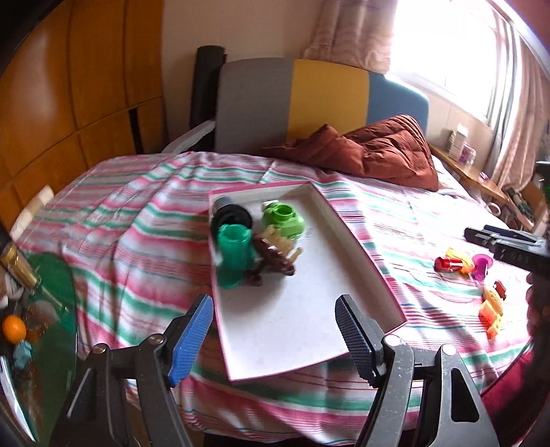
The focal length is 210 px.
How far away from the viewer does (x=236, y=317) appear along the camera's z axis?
0.703 ft

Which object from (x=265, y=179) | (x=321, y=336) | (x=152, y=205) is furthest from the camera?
(x=265, y=179)

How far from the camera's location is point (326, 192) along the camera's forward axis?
424mm

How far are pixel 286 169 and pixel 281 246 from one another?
11.96 inches

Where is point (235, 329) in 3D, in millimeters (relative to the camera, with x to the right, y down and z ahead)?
(-39, 93, 204)

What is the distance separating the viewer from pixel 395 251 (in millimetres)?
302

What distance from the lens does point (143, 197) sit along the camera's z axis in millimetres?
386

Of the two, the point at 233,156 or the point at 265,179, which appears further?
the point at 233,156

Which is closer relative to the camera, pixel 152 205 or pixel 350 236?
pixel 350 236

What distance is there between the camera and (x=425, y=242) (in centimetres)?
32.5

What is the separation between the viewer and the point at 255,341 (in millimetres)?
196

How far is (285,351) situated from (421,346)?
16.7 centimetres

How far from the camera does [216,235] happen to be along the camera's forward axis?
0.266m

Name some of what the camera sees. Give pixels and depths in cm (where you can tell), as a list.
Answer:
- pink-rimmed white tray (361,247): 25.9 cm
- green glass worktop (51,292)
- gold-capped bottle (15,266)

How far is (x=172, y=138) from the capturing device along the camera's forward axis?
1253mm

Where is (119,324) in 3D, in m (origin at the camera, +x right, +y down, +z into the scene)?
(-0.177, 0.097, 0.182)

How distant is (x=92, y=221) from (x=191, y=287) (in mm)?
312

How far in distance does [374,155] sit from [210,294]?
494 millimetres
